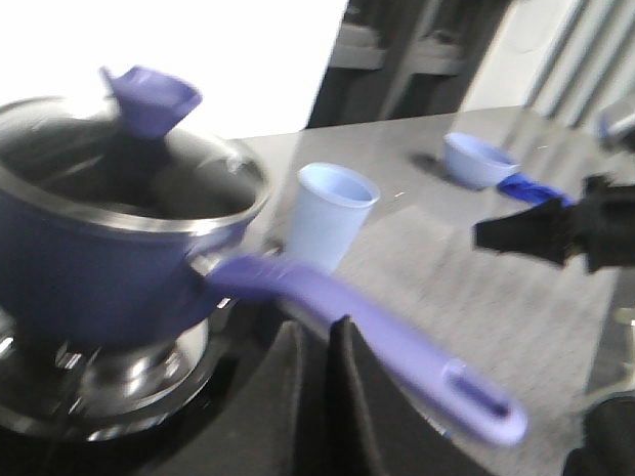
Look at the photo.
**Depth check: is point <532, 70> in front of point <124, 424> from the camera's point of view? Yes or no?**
No

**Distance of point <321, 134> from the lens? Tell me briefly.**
Point <321, 134> lies at roughly 91.9 centimeters from the camera.

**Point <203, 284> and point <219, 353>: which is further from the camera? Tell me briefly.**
Ranking point <203, 284> and point <219, 353> by depth, the farther comes out as point <219, 353>.

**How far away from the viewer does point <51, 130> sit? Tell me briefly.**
Seen from the camera, point <51, 130> lies at a depth of 30.2 centimeters.

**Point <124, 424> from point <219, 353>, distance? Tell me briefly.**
The real-world distance between point <124, 424> and point <219, 353> is approximately 9.1 centimeters.

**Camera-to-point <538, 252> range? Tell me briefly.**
The range from the camera to point <538, 252> is 40.1 centimeters.

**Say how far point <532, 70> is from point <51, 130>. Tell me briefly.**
Going straight from point <532, 70> to point <51, 130> covers 201.5 centimeters.

